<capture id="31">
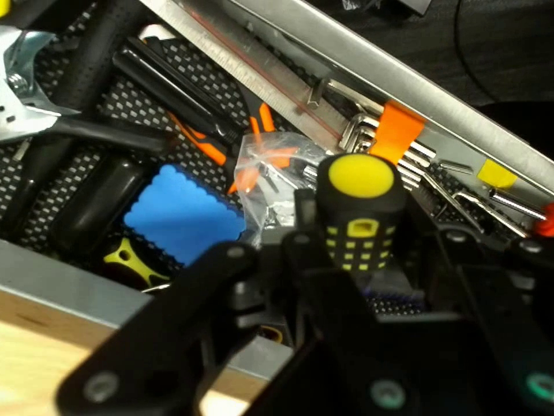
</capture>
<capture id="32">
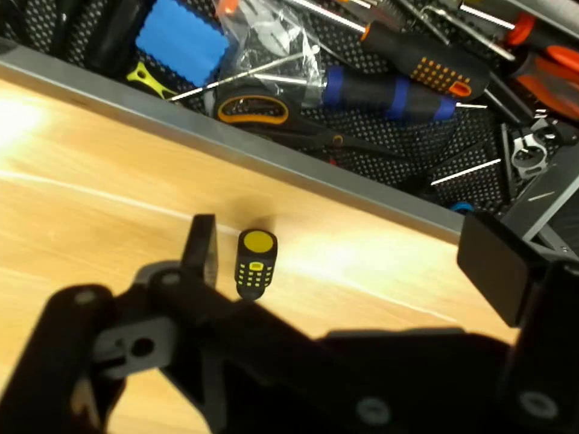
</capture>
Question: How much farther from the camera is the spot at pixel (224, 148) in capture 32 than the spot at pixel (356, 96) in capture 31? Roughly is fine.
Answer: 68 millimetres

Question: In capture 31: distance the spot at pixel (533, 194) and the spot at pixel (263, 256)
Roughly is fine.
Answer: 244 millimetres

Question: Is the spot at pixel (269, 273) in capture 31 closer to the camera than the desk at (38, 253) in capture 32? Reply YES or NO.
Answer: YES

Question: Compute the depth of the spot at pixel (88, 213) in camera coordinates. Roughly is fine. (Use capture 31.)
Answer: 258 millimetres

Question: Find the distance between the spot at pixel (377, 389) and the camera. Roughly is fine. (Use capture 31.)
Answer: 71 millimetres

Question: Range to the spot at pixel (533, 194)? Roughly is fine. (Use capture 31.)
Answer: 287 millimetres

